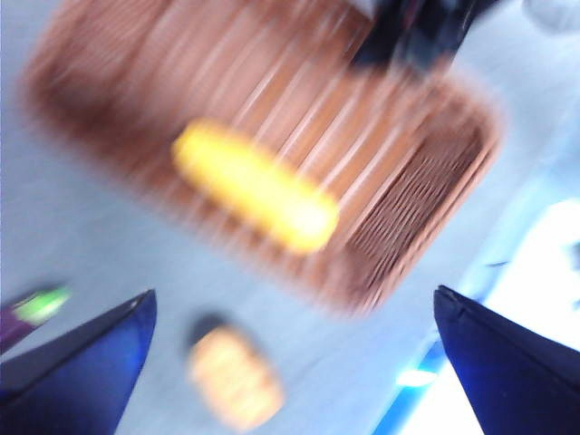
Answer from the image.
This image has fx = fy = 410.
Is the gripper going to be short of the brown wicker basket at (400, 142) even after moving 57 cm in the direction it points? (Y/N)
N
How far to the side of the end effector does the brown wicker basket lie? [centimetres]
10.8 cm to the right
